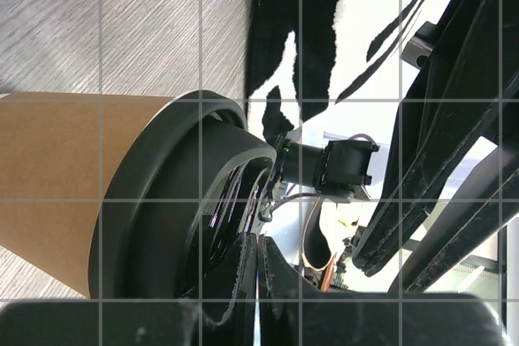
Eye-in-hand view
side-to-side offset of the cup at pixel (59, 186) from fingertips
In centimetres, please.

Looks like 5.8 centimetres left.

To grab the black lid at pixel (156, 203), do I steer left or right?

The black lid at pixel (156, 203)? left.

